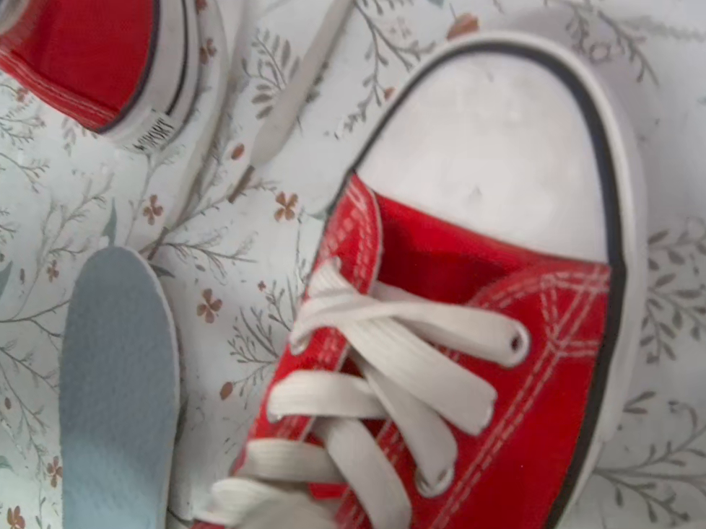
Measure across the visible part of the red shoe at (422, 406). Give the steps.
True span ≈ 7.3 cm
Edge pixels: (291, 333), (576, 493)
Apparent span = sqrt((576 - 291)^2 + (493 - 333)^2) = 327 px
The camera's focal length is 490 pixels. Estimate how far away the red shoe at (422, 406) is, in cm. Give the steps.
Distance from the camera = focal length * true span / apparent span = 490 * 7.3 / 327 = 10.9 cm
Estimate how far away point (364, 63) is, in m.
0.185
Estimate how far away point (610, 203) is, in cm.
10.8
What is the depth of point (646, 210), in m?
0.132
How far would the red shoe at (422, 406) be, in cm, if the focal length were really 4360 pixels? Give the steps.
Distance from the camera = focal length * true span / apparent span = 4360 * 7.3 / 327 = 97.3 cm
